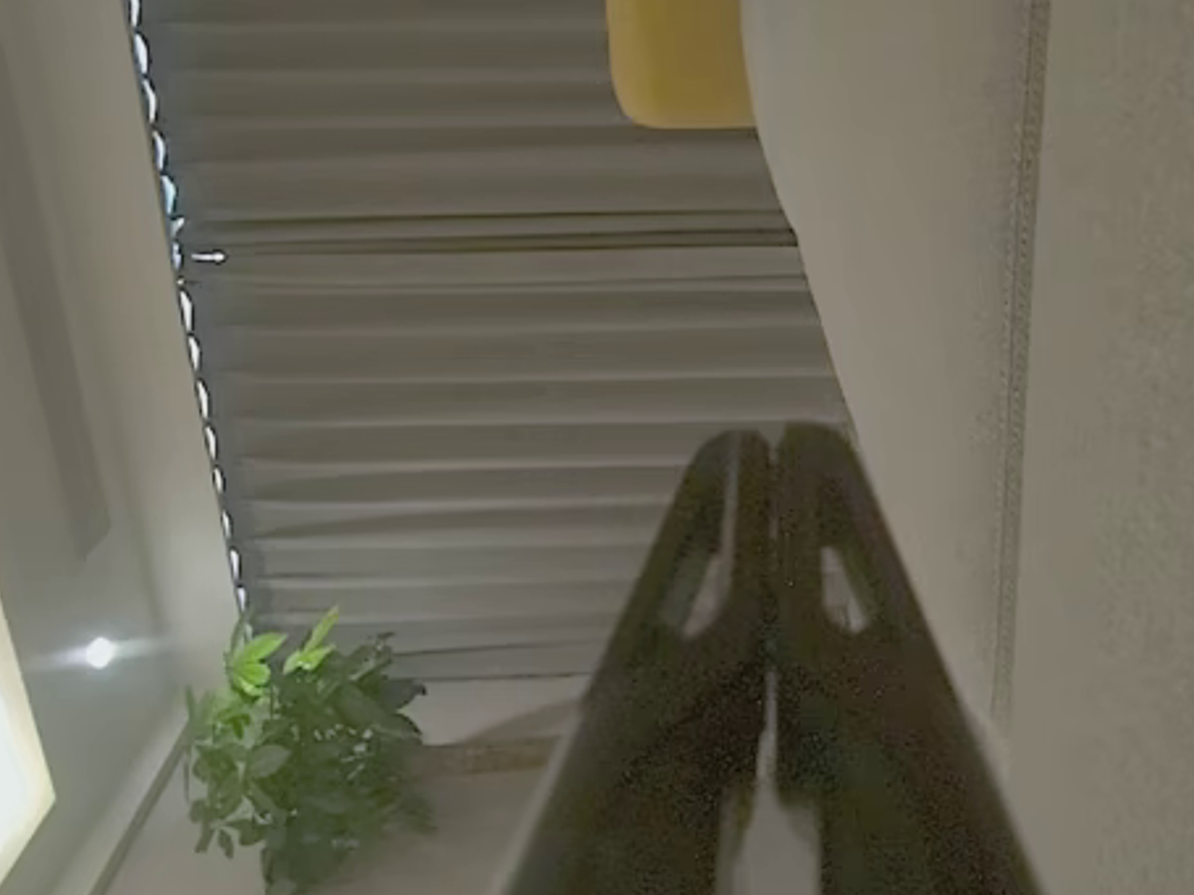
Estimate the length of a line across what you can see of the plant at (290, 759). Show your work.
Physical size ≈ 71.4 cm
Edge pixels: (201, 830), (399, 675)
Size in the image = √((399 - 201)² + (830 - 675)²) = 251 px
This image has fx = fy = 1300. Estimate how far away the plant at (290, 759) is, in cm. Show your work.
Distance = focal length × physical size / size in the image = 1300 × 71.4 / 251 = 369.8 cm
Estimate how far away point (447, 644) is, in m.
4.46
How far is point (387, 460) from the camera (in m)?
4.22
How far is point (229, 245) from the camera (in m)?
3.95
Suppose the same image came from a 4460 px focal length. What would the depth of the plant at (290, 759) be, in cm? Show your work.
Distance = focal length × physical size / size in the image = 4460 × 71.4 / 251 = 1268.7 cm
